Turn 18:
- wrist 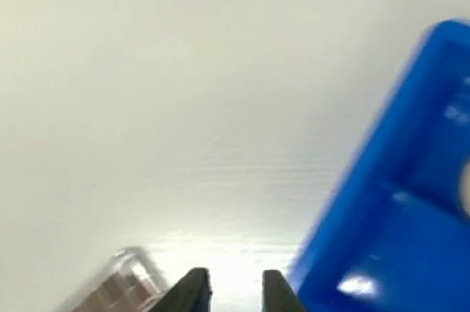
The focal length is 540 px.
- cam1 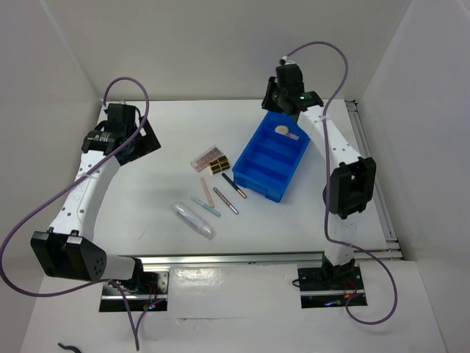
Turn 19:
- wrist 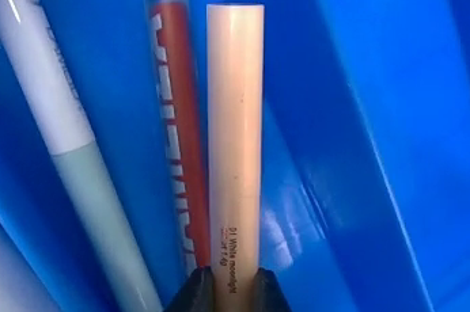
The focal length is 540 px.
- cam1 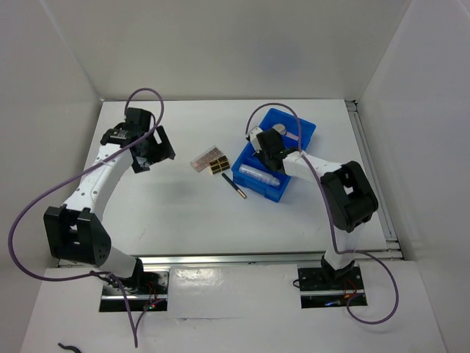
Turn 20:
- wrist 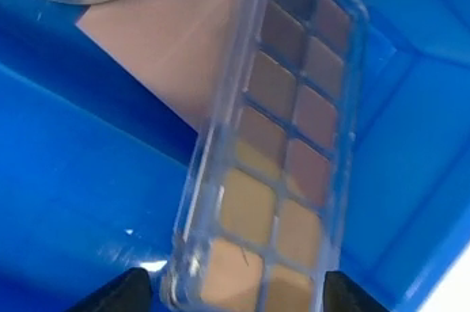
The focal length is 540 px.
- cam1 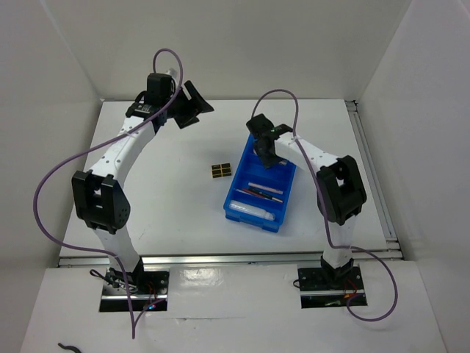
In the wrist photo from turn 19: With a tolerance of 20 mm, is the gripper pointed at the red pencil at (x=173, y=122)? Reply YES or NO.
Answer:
NO
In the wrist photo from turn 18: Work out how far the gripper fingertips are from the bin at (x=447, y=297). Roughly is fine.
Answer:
236 mm
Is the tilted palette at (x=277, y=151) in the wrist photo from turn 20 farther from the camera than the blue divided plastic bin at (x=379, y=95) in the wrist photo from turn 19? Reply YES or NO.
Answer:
NO
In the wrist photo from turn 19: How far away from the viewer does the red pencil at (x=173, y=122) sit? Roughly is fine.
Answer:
157 mm
